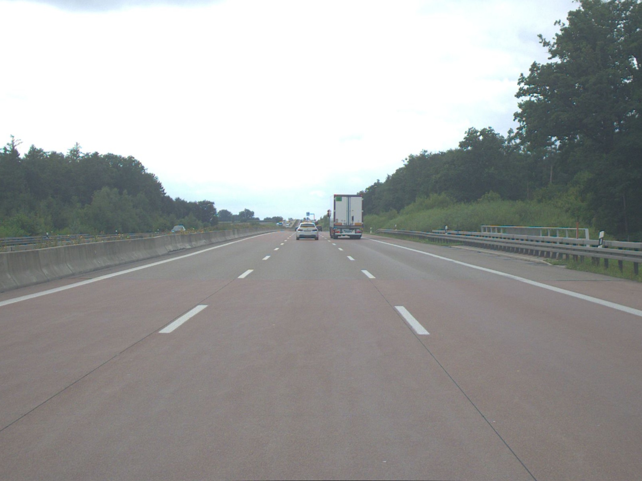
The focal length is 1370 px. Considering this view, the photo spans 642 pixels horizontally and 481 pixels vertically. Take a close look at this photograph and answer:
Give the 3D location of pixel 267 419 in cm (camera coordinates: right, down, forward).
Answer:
(-41, 137, 1063)

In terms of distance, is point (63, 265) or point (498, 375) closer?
point (498, 375)

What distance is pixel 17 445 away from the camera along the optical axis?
939 cm

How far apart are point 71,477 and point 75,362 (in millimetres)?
6516

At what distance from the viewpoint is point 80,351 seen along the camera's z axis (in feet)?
52.2

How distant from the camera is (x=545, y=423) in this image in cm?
1041

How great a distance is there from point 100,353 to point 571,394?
5925mm

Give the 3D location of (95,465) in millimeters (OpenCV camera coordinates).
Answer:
(-1416, 1404, 8650)

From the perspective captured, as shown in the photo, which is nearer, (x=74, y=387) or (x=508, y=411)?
(x=508, y=411)

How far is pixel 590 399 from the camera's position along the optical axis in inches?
470

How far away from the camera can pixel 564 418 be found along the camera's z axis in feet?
35.2

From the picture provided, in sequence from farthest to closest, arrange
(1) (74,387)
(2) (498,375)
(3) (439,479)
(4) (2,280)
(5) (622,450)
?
(4) (2,280), (2) (498,375), (1) (74,387), (5) (622,450), (3) (439,479)

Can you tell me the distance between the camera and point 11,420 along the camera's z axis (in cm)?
1053

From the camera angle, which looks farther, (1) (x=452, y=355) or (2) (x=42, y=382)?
(1) (x=452, y=355)

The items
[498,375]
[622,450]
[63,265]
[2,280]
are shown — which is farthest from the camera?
[63,265]

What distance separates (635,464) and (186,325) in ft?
38.6

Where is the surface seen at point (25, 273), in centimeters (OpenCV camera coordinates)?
(-662, 73, 3082)

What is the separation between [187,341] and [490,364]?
4.38 m

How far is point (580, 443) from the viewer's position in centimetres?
961

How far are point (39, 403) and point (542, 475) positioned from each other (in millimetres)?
4880

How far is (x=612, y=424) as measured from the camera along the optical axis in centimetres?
1042

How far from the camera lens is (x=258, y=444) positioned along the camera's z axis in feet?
31.0

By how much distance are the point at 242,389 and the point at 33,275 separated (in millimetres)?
19625
